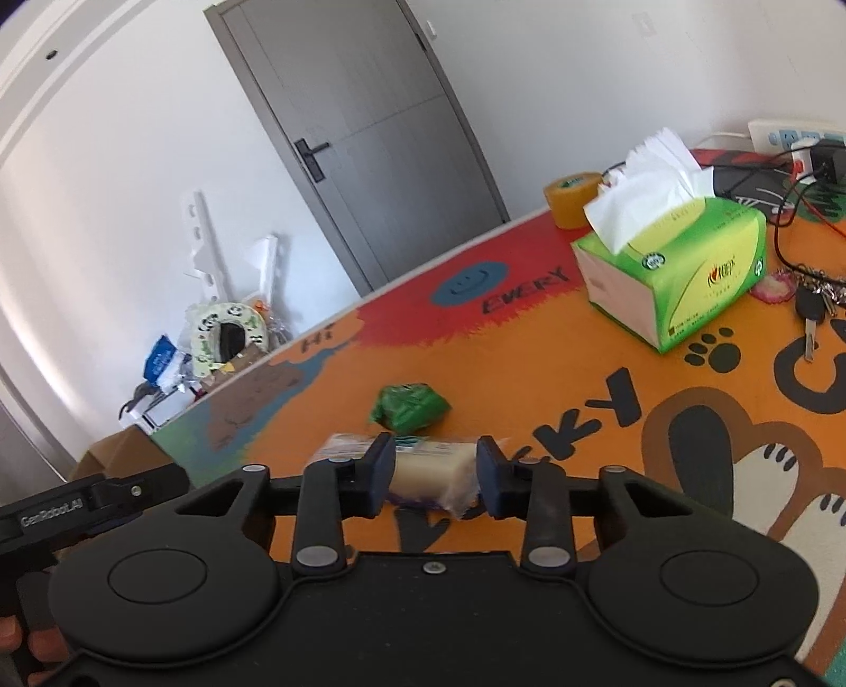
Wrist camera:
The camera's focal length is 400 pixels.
So which is further, the small green snack packet at <403, 409> or the yellow tape roll at <568, 194>? Answer in JSON. Answer: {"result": "yellow tape roll"}
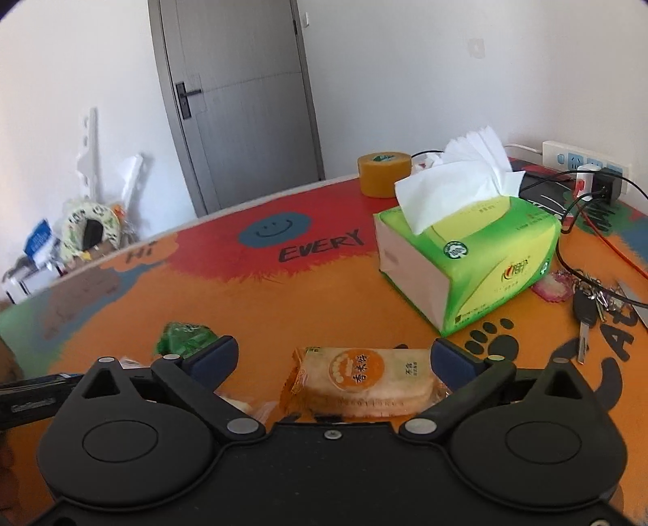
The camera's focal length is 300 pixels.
So which is further, the green packet at <185, 340> or the power strip at <559, 155>? Answer in JSON. Answer: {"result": "power strip"}
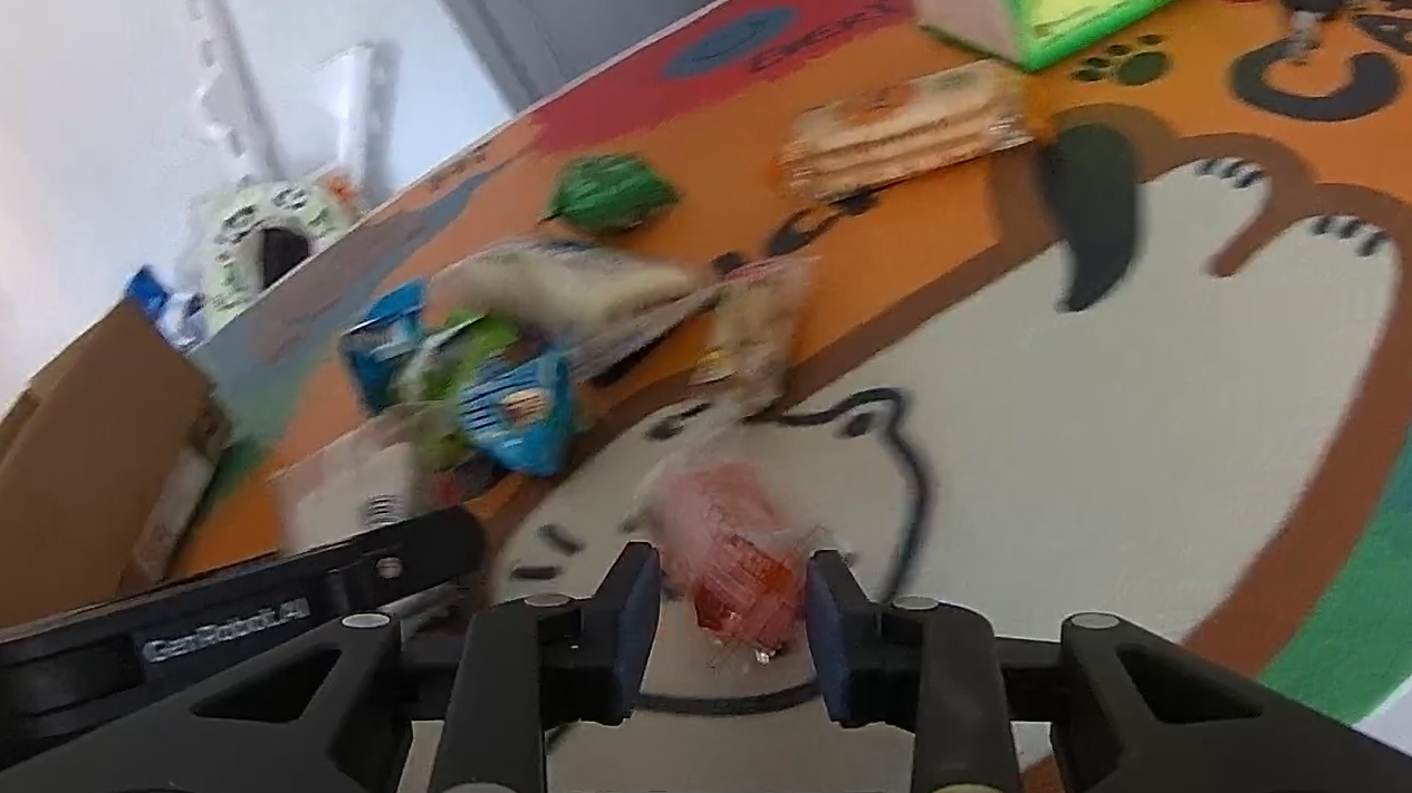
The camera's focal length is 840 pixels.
So which is further, the small beige snack at <953, 116> or the green snack at <605, 192>? Answer in JSON. Answer: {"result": "green snack"}
